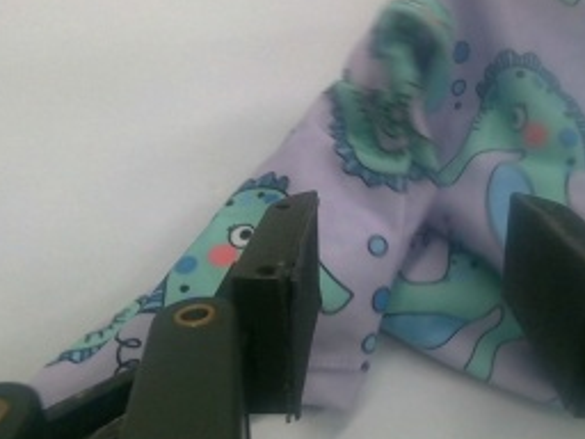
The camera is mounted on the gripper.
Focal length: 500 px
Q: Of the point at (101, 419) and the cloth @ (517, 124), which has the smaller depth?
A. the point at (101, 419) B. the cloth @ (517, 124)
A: A
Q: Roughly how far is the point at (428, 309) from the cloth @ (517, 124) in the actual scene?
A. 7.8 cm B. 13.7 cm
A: A
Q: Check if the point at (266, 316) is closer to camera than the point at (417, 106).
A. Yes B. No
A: A
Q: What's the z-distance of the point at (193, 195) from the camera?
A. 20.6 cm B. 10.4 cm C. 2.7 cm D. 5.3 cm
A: A
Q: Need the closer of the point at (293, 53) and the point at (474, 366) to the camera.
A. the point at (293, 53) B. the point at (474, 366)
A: B
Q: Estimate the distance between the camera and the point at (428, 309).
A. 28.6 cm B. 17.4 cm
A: B
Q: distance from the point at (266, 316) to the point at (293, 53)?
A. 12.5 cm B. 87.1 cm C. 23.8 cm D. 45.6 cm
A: C
